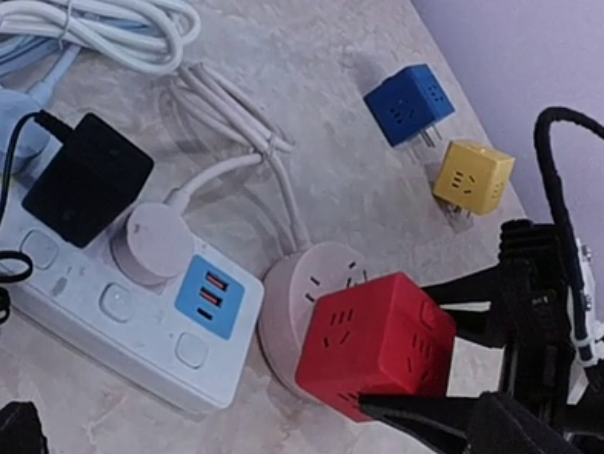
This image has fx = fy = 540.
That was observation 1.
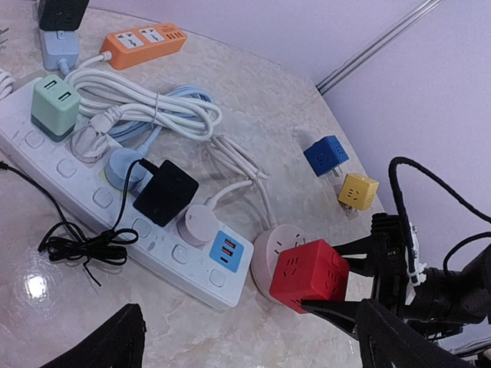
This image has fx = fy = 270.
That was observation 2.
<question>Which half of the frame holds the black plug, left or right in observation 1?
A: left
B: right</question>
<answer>A</answer>
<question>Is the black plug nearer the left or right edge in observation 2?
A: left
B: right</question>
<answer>A</answer>
